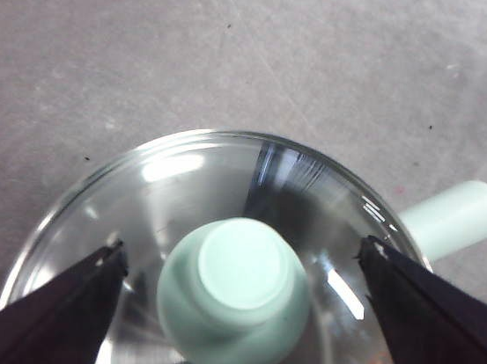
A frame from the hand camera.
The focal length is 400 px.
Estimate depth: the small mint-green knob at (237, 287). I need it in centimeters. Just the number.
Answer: 11.0
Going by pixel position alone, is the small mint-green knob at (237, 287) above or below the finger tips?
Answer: below
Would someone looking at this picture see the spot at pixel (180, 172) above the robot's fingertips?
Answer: yes
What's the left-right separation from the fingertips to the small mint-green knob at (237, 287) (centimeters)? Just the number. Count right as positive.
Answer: -0.3
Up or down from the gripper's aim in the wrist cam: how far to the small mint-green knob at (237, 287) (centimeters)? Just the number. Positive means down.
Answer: +0.2
